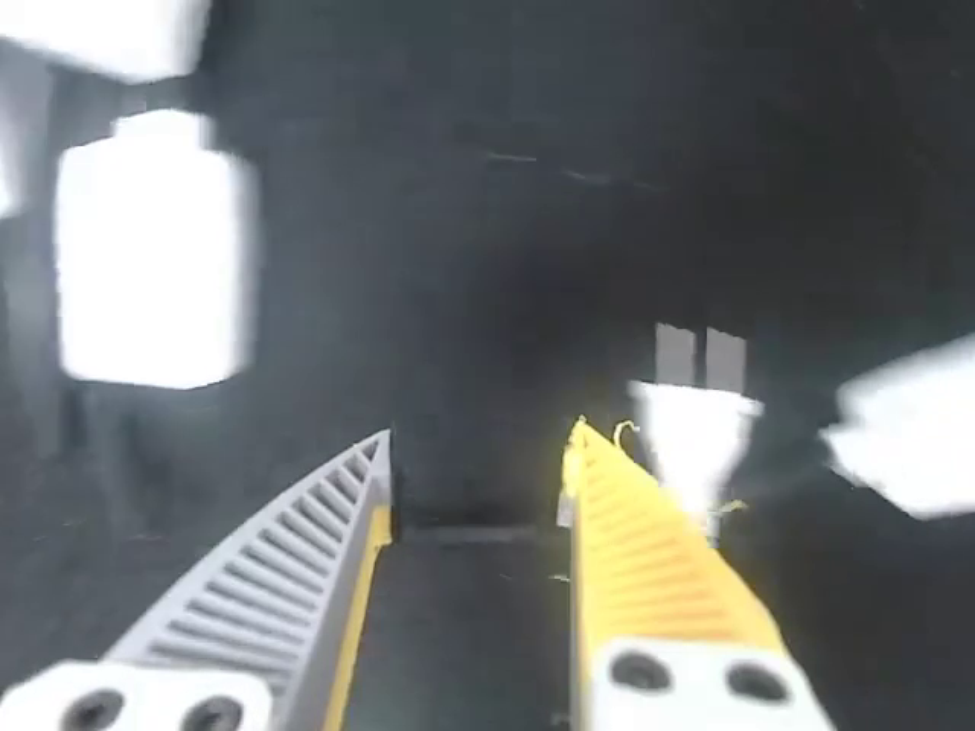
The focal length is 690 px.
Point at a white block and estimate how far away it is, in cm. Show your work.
Location: (154, 245)
Edges: (155, 110), (155, 386)
Span in pixels = 386 - 110 = 276 px
Physical span ≈ 6.4 cm
Depth = focal length × physical span / span in pixels = 690 × 6.4 / 276 = 16.0 cm
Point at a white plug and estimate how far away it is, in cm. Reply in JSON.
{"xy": [693, 408], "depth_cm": 17.6}
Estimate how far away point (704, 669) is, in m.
0.07
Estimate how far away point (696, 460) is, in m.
0.18
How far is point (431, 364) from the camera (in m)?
0.17
